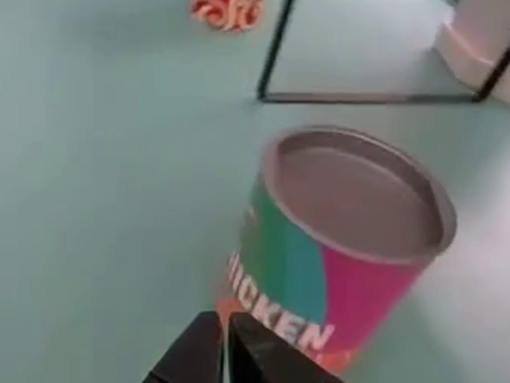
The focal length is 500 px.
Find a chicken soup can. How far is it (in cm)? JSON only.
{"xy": [343, 247], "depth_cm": 14.1}
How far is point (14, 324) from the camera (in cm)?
20.0
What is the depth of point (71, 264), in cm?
22.5
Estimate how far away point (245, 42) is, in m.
0.399
